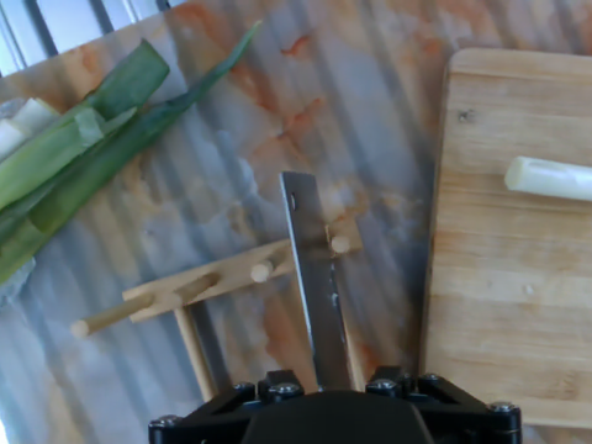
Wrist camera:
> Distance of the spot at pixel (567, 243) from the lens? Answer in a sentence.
The spot at pixel (567, 243) is at a depth of 345 millimetres.
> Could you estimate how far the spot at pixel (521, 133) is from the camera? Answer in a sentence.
From the viewpoint of this photo, the spot at pixel (521, 133) is 346 millimetres away.
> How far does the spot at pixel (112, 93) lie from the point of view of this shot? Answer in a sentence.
The spot at pixel (112, 93) is at a depth of 330 millimetres.
